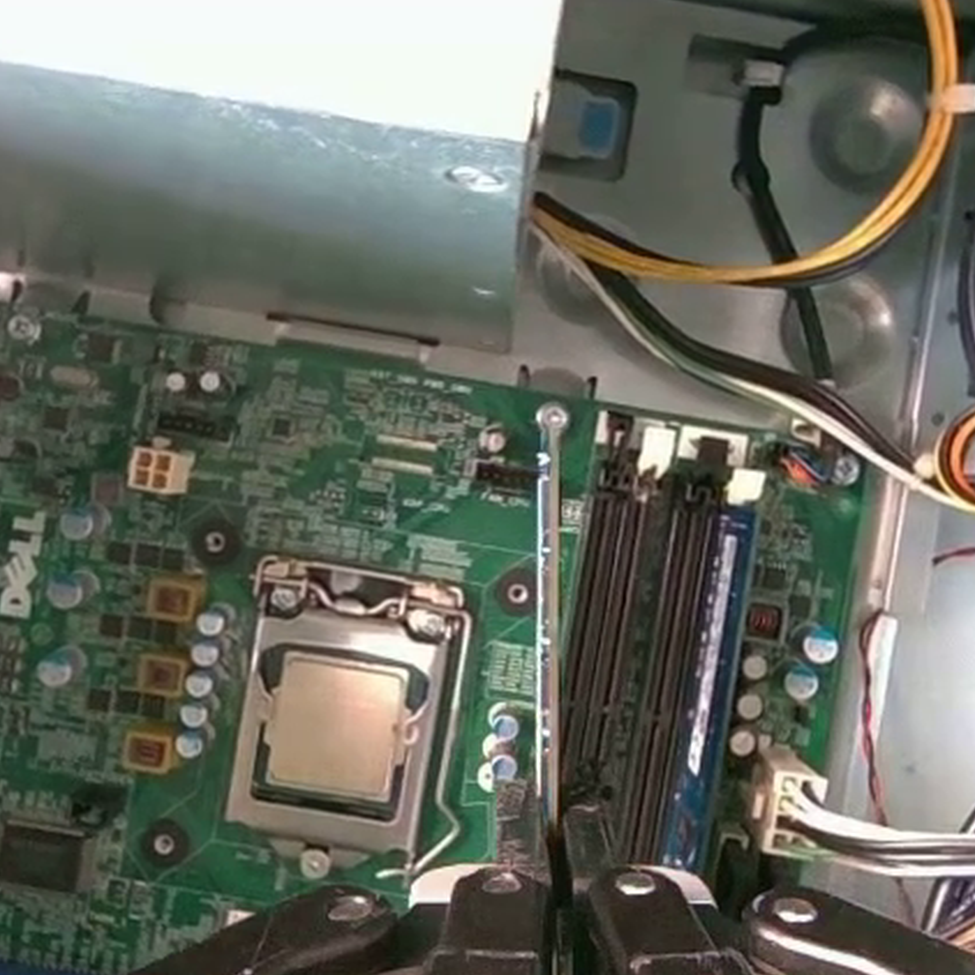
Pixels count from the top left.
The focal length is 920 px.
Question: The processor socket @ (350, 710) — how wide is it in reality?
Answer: Approx. 0.050 m

